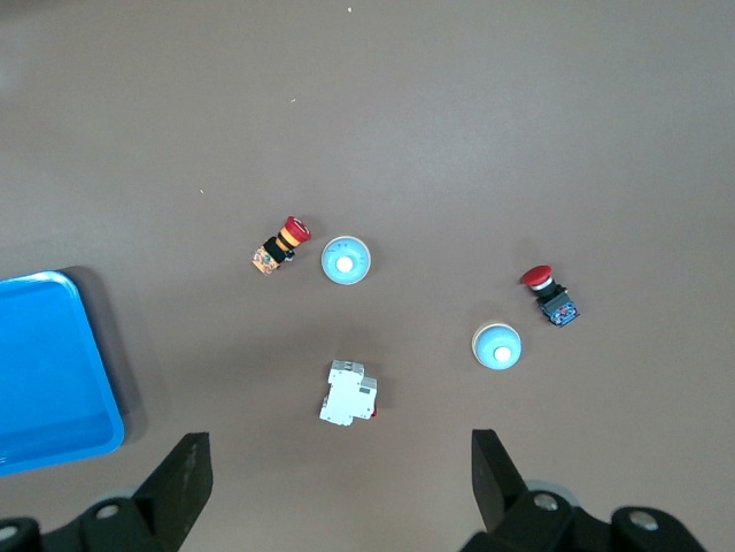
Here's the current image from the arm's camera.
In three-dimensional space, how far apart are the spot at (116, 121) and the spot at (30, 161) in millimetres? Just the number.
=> 130
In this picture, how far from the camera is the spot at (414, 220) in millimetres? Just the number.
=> 581
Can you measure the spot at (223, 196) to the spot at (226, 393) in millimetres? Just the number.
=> 275
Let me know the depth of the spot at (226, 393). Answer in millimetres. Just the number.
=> 628
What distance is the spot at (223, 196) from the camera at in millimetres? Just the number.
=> 581
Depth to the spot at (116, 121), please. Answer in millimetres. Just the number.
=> 567
